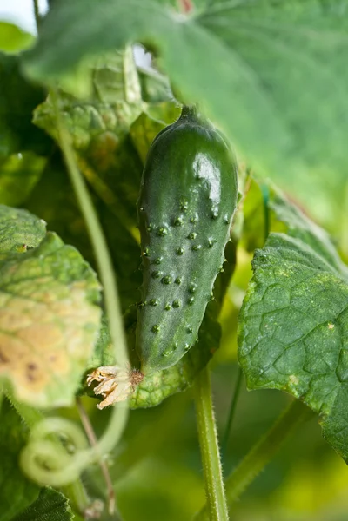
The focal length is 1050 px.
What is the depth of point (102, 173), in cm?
52.2
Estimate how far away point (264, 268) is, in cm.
41.9
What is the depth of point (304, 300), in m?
0.417
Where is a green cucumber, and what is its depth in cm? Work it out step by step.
Position in the image: (180, 234)
Endpoints: (159, 370), (198, 115)
Size in pixels = √((198 - 159)² + (370 - 115)²) = 258 px
Actual size ≈ 9.7 cm
Distance = focal length × actual size / size in pixels = 1050 × 9.7 / 258 = 39.5 cm
